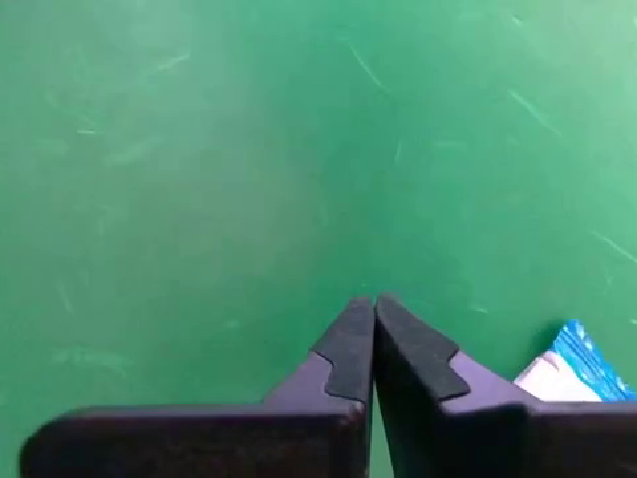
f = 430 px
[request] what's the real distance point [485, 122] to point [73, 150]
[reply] 12.4cm
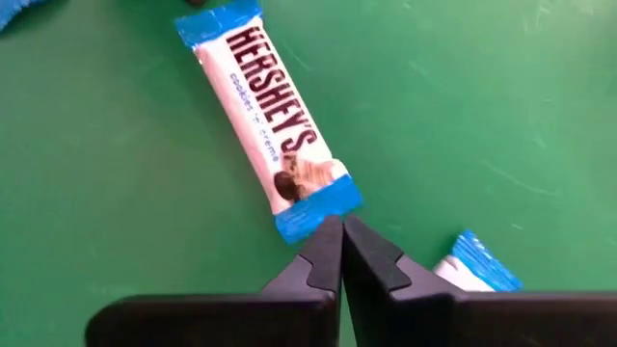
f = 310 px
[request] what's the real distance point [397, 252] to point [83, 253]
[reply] 12.1cm
